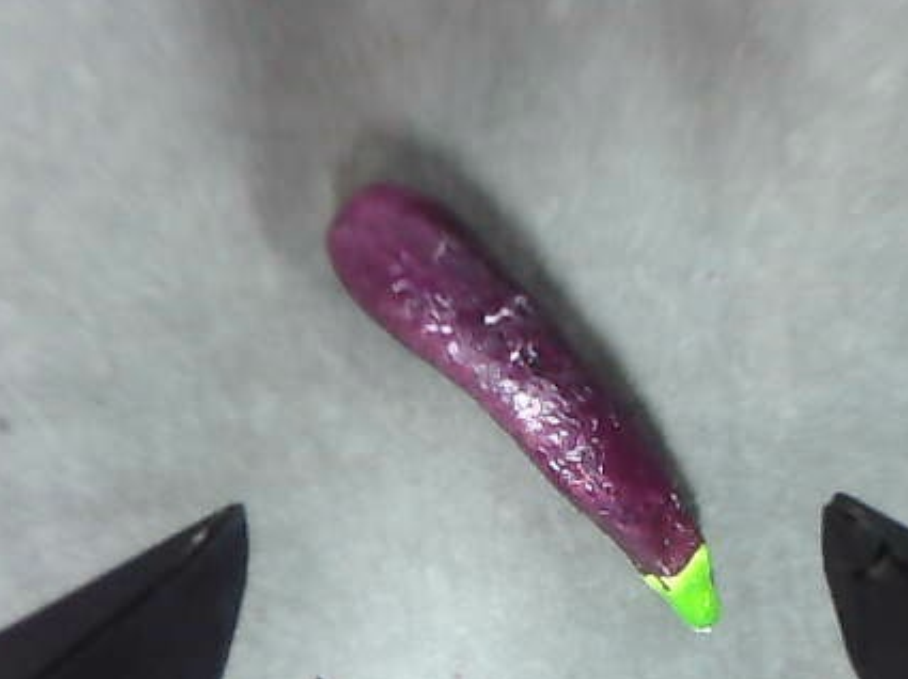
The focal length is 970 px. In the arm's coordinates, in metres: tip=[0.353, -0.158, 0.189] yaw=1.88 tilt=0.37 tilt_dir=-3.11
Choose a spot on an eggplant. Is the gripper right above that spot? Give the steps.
Eggplant: pixel (513, 385)
Spot straight below the gripper: (483, 417)
Error right in the image ≈ 0.007 m
Error up in the image ≈ 0.012 m
Image right, in the arm's axes = (cos(yaw), sin(yaw)) = (cos(1.88), sin(1.88)) = (-0.304, 0.953)
Image up, in the arm's axes = (-sin(yaw), cos(yaw)) = (-0.953, -0.304)
Move = error right · image right + error up · image up = 0.007 · (-0.304, 0.953) + 0.012 · (-0.953, -0.304) = (-0.014, 0.003) m
Goal = tip + move = (0.353, -0.158) + (-0.014, 0.003) = (0.339, -0.155) m
Length of the move = √((-0.014)² + 0.003²) = 0.014 m
Lined up (within 0.02 m)? 0.014 < 0.02, so yes
